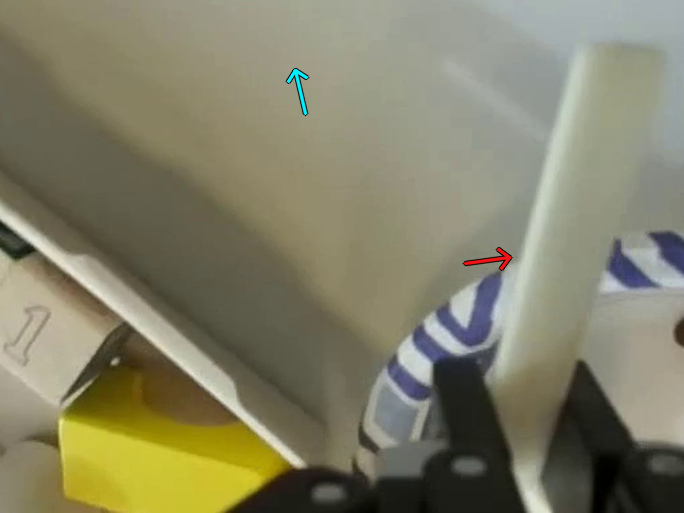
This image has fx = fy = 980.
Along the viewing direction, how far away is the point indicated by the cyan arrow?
I'd estimate 0.238 m.
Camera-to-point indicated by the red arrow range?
It's roughly 0.239 m from the lens.
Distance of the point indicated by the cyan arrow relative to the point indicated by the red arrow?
Around 0.068 m.
